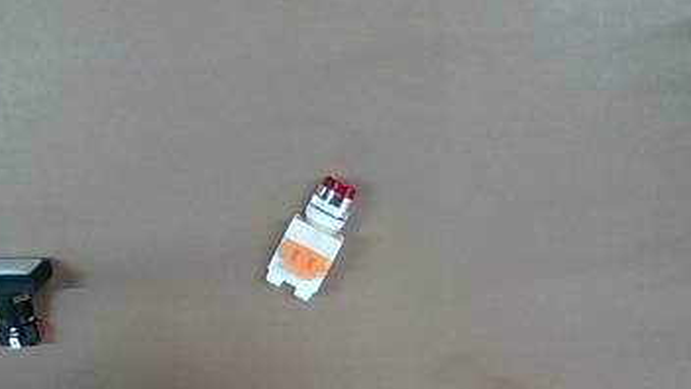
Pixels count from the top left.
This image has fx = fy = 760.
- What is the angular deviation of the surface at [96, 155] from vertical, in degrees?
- ~90 deg
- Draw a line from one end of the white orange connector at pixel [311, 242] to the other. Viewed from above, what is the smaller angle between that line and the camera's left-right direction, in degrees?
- ~63 deg
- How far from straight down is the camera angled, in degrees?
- ~6 deg
